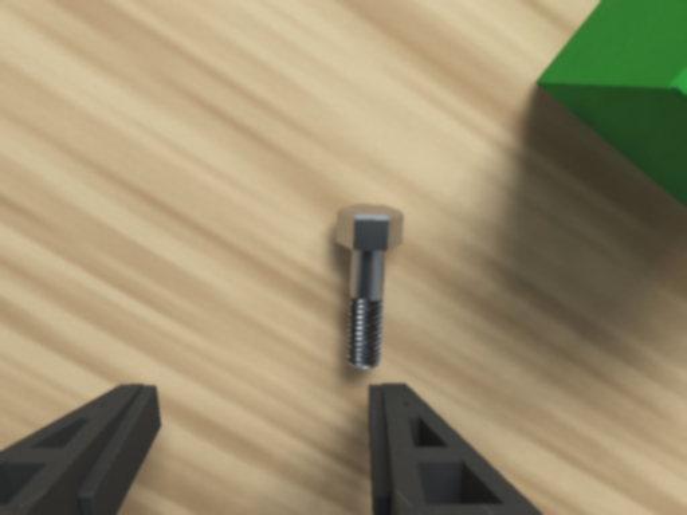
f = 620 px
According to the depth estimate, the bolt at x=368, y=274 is 0.099 m from the camera.
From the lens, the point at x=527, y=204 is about 0.104 m away.
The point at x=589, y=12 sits 0.095 m from the camera.
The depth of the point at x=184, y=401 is 0.115 m.
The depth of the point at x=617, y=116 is 0.079 m.
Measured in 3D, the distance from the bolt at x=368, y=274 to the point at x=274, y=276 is 0.018 m.
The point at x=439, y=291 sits 0.108 m from the camera.
